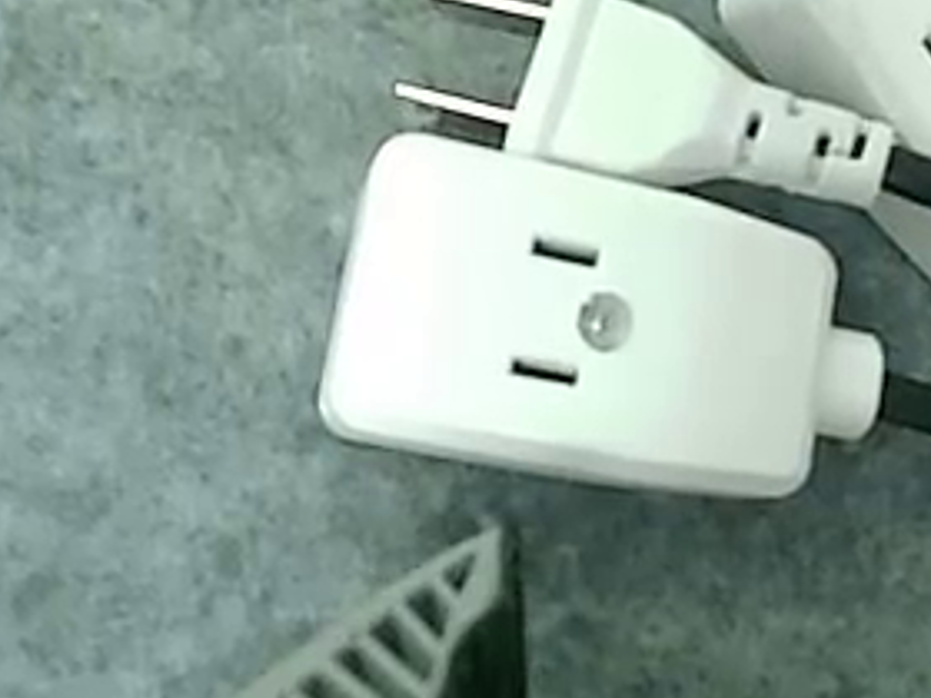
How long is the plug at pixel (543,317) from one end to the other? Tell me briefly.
5.7 cm or so.
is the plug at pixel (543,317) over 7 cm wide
no
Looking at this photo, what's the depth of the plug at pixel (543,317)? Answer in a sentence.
The plug at pixel (543,317) sits about 14.7 cm away.
